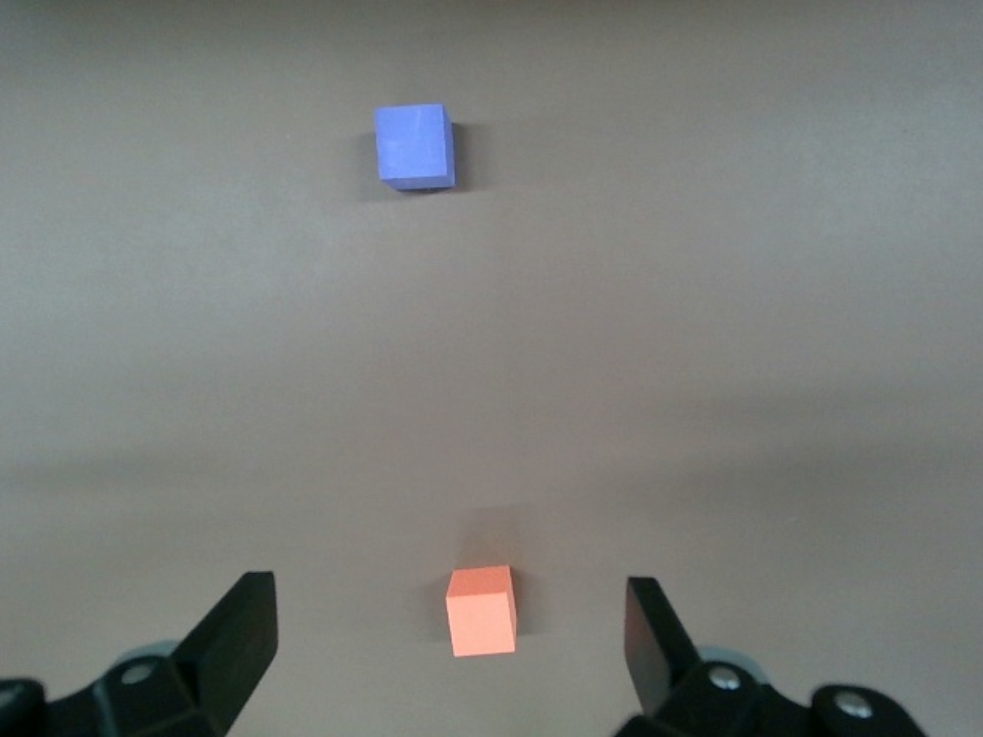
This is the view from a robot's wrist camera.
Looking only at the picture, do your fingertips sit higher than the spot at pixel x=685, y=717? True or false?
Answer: True.
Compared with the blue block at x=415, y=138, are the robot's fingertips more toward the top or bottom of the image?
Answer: Bottom.
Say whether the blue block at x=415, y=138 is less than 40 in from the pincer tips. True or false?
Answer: True.
